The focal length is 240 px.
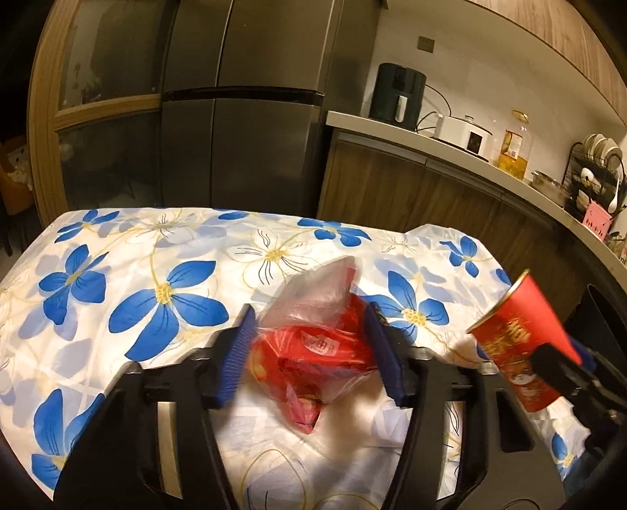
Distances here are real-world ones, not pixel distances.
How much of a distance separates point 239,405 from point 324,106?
0.752 meters

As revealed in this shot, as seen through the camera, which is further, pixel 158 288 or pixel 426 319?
pixel 426 319

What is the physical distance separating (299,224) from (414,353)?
0.848 feet

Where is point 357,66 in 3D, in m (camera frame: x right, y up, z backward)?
(0.197, 0.769, -0.775)

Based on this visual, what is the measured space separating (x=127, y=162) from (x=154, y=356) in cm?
109.0

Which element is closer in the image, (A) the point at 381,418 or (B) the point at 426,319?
(A) the point at 381,418

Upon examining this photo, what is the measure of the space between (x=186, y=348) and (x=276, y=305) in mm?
79

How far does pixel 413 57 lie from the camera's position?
2.802 ft

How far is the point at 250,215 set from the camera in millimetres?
311

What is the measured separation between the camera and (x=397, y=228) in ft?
2.594

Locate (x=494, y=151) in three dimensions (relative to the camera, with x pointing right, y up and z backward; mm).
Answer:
(965, 515, -901)

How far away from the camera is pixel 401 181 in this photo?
0.712 m

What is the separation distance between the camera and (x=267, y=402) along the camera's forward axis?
0.115 meters

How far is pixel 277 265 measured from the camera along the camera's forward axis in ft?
0.733

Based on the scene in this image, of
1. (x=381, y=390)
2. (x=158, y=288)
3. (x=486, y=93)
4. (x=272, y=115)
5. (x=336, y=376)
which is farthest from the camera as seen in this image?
(x=486, y=93)

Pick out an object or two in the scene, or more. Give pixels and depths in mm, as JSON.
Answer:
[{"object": "bag", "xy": [313, 337], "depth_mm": 101}]

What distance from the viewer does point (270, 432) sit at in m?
0.100

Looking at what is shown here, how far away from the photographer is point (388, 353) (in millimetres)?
79
